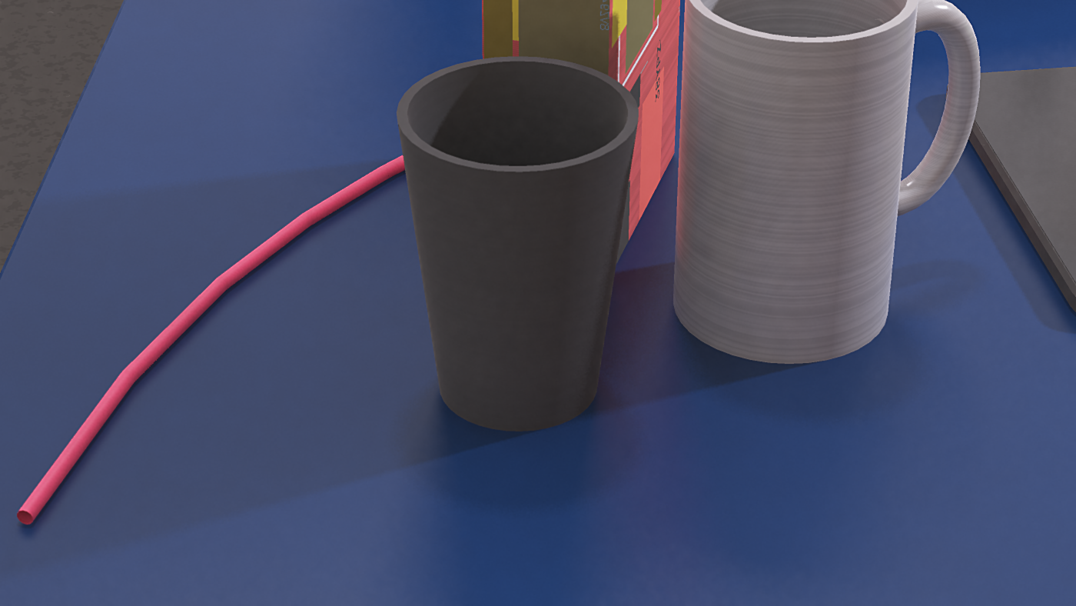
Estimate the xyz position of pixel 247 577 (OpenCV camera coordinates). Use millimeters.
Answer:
(-78, 74, 645)

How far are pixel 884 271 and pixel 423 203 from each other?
154 millimetres

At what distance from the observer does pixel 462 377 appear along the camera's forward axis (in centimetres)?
69.6

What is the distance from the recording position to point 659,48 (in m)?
0.79

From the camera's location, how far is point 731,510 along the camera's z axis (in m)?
0.67

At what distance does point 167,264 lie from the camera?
0.78 meters

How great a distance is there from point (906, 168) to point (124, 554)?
32.0 centimetres

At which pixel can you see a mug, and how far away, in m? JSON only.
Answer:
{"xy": [804, 166], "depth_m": 0.694}

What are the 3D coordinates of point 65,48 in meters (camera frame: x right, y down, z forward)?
(-0.441, -0.237, 2.249)

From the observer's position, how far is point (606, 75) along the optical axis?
27.14 inches

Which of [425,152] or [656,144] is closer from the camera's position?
[425,152]

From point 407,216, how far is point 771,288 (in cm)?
14.5

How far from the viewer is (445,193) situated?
25.80 inches

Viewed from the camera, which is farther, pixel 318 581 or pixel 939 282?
pixel 939 282

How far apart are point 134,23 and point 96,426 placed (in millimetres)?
271

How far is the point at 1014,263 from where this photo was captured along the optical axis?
780 mm

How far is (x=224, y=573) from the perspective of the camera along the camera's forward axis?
647mm
